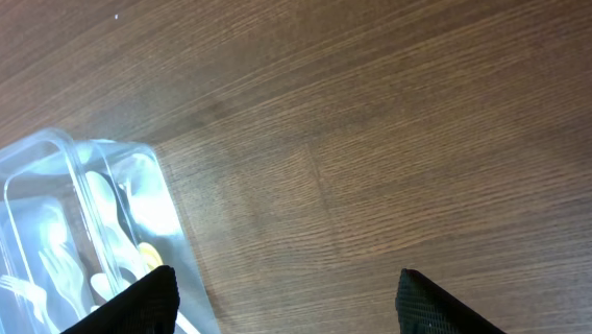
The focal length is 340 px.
How much farther than the surface at (450, 264) is the surface at (216, 170) from the camera (mm)? 45 millimeters
Say the depth of the surface at (384, 137). (in mm) 257 millimeters
Who is nearer to the camera, the surface at (248, 149) or the surface at (529, 118)? the surface at (529, 118)
dist the surface at (529, 118) to the surface at (200, 14) (mm)? 267 millimeters
Camera-to-surface at (200, 14) range (mm)? 287 millimeters
I need to know: is the surface at (206, 153) over 200 millimeters from the camera? (Y/N) Y
